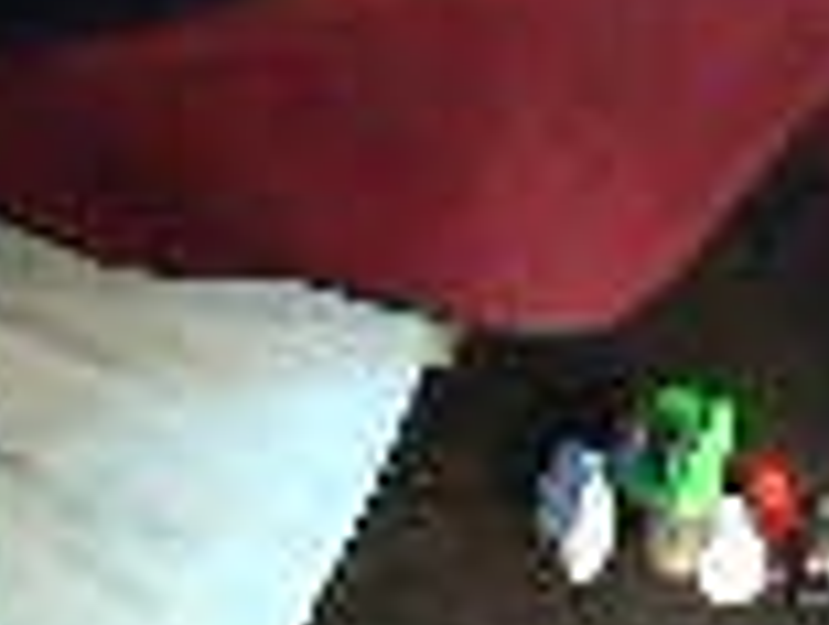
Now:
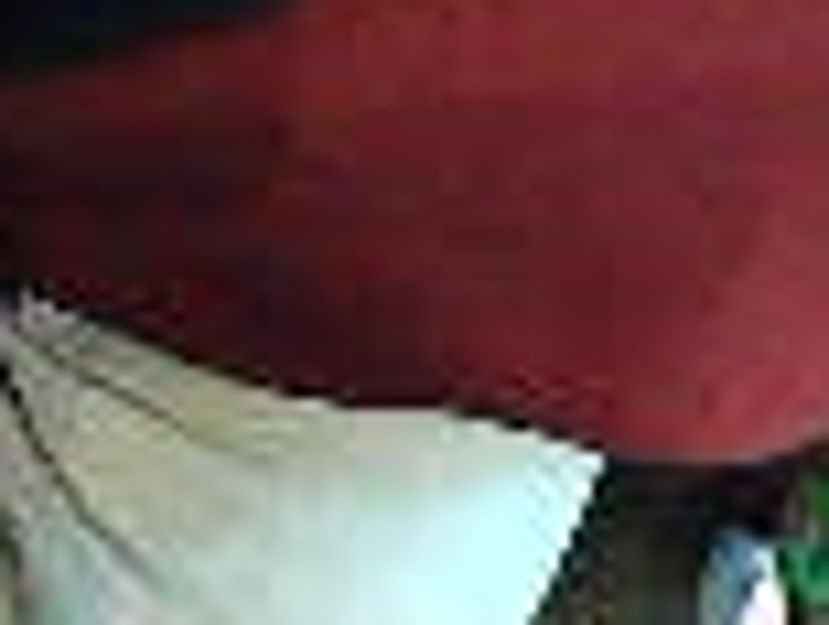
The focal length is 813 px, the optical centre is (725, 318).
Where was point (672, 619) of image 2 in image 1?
[506, 524]
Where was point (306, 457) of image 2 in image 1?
[148, 351]
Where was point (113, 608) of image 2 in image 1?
out of view
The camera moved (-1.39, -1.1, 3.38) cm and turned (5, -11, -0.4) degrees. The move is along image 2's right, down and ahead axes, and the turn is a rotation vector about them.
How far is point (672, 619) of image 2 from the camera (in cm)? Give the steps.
In image 1: (506, 524)
Lens distortion: too large to triangulate
Depth ≈ 84.0 cm
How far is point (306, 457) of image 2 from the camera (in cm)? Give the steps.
In image 1: (148, 351)
Lens distortion: too large to triangulate
Depth ≈ 23.3 cm
